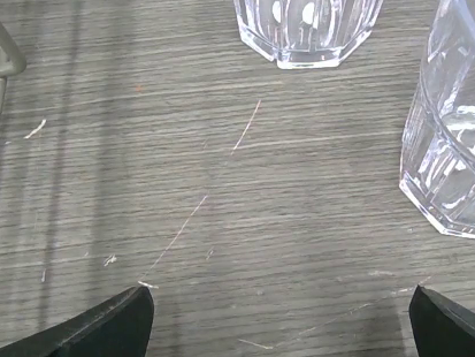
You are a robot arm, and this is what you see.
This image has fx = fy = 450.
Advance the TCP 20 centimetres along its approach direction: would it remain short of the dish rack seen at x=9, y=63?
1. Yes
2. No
2. No
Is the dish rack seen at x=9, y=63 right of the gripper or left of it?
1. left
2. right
1. left
